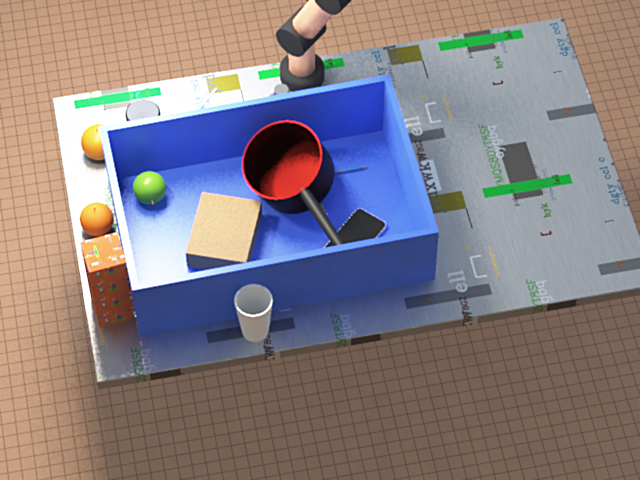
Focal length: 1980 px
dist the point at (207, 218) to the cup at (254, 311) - 0.23 m.
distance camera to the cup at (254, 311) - 3.89 m.
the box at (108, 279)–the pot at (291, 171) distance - 0.50 m.
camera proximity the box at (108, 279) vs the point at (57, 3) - The box at (108, 279).
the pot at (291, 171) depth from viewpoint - 4.07 m.
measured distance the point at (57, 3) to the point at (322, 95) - 1.39 m.
